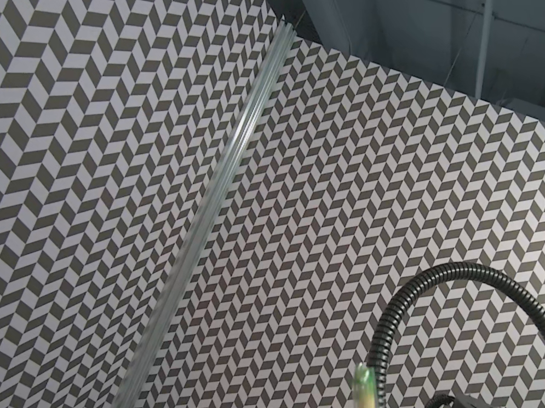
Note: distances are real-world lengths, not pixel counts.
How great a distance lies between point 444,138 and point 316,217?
290 mm

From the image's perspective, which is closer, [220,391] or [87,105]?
[87,105]

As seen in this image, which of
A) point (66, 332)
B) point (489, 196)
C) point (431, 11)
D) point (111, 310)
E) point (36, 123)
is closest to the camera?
point (36, 123)

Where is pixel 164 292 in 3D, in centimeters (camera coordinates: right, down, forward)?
(-22.2, 18.5, 83.5)

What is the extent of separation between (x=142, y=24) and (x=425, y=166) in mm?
506

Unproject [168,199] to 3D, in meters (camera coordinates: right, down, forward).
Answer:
(-0.188, 0.000, 0.772)

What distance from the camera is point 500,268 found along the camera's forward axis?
579 mm

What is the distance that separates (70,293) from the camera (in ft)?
2.214

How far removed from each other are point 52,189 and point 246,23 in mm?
438

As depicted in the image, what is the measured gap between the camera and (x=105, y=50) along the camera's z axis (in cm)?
59.3

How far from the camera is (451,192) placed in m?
0.645

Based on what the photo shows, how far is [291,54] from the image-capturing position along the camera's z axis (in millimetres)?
857

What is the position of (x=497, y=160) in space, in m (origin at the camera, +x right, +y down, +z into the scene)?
(0.416, -0.078, 0.623)

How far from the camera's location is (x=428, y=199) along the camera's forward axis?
0.660 meters

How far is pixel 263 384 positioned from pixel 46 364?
0.366 metres

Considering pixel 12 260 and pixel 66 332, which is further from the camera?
pixel 66 332

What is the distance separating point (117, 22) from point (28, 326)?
0.442 meters

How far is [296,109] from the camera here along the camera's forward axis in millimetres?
824

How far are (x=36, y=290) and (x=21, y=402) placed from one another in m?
0.196

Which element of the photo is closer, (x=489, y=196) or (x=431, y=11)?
(x=489, y=196)

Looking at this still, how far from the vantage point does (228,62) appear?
771 millimetres

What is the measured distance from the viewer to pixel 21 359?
0.645 m

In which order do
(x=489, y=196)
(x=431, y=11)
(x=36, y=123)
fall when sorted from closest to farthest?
(x=36, y=123) < (x=489, y=196) < (x=431, y=11)
